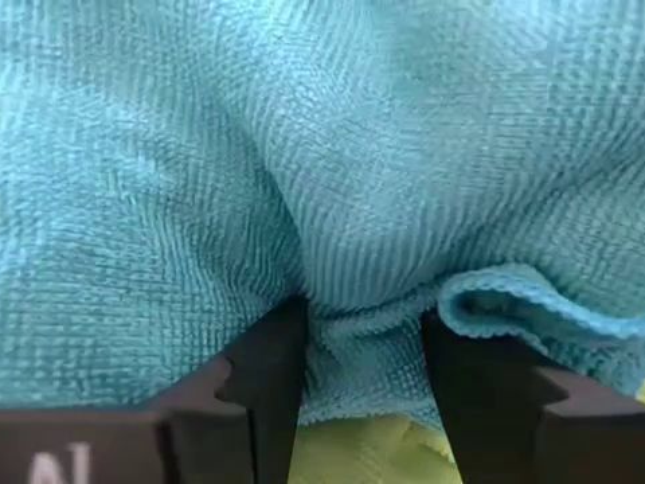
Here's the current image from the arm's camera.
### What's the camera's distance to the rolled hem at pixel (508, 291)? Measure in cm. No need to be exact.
7 centimeters.

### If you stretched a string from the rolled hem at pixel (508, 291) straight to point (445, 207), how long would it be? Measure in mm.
18 millimeters.

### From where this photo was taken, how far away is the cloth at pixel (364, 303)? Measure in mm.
92 millimeters.

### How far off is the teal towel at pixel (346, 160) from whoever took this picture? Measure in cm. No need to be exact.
8 centimeters.

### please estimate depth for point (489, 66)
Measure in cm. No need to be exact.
7 centimeters.

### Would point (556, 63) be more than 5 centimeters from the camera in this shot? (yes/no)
Yes.

